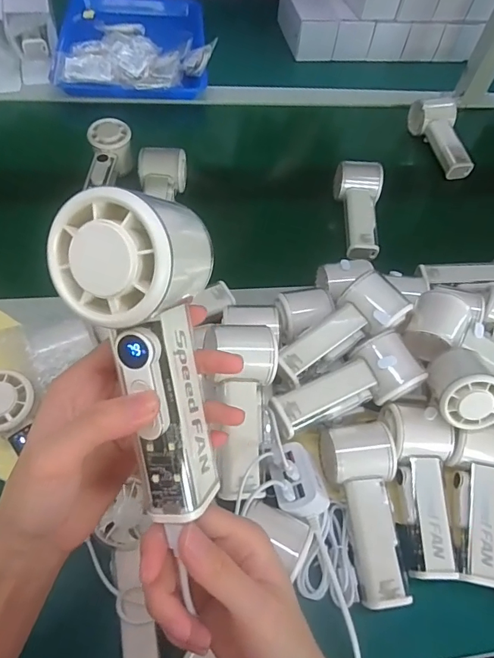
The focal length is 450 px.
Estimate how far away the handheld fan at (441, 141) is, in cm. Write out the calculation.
Edges: (426, 99), (450, 180)
Actual size ≈ 13.7 cm
Apparent size = √((450 - 426)² + (180 - 99)²) = 84 px
Depth = focal length × actual size / apparent size = 450 × 13.7 / 84 = 73.4 cm
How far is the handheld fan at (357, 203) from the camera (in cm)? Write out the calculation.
Edges: (359, 161), (353, 259)
Actual size ≈ 13.3 cm
Apparent size = √((359 - 353)² + (259 - 161)²) = 98 px
Depth = focal length × actual size / apparent size = 450 × 13.3 / 98 = 61.1 cm
